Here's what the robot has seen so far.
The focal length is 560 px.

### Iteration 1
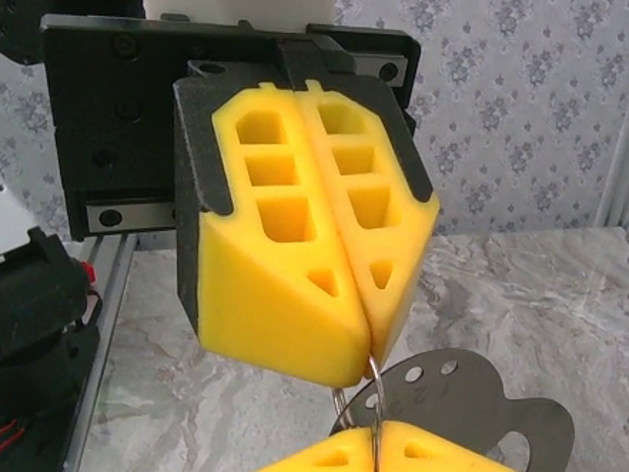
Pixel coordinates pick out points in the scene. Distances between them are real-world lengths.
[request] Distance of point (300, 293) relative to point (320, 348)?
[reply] 1.1 centimeters.
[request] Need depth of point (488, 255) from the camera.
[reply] 72.9 centimeters.
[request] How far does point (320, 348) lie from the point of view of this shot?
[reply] 10.1 centimeters.

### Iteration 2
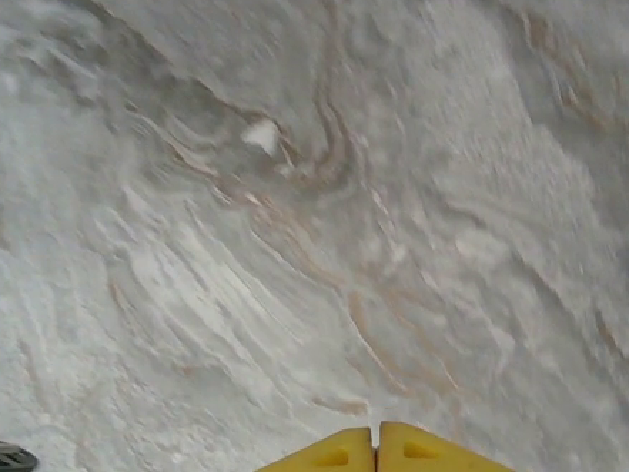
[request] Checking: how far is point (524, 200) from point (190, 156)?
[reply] 18.1 centimeters.
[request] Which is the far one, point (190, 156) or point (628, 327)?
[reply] Point (190, 156).

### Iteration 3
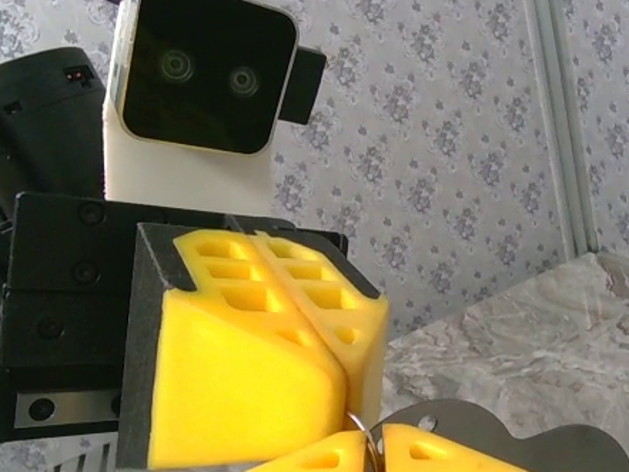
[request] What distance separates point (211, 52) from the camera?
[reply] 15.4 centimeters.

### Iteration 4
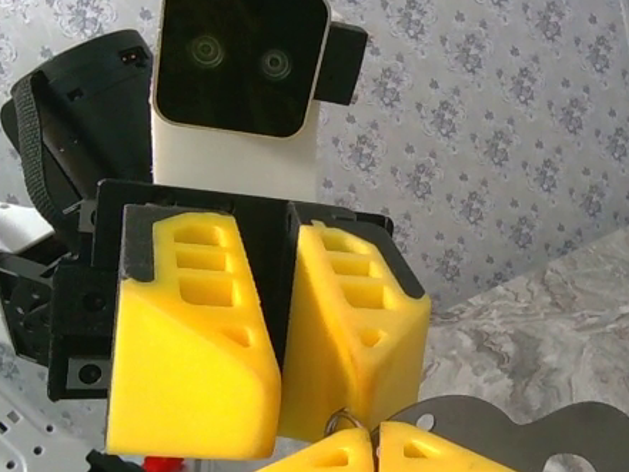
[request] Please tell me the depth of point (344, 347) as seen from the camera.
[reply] 10.6 centimeters.
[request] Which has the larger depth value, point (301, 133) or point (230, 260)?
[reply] Point (301, 133).
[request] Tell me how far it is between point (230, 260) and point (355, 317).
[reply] 3.1 centimeters.
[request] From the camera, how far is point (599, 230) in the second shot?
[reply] 22.7 centimeters.
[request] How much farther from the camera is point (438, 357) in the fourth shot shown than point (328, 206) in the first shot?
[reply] 52.7 centimeters.
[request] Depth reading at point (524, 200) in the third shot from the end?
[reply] 24.3 centimeters.
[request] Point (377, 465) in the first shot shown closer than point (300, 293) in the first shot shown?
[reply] Yes.
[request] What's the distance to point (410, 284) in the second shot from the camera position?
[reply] 24.6 centimeters.
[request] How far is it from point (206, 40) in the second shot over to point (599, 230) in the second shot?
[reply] 25.1 centimeters.
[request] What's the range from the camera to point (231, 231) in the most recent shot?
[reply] 13.7 centimeters.
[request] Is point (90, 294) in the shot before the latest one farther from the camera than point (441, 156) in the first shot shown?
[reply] No.
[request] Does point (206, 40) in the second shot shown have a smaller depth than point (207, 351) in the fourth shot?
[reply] No.
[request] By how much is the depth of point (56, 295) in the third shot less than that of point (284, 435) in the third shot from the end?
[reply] 9.3 centimeters.
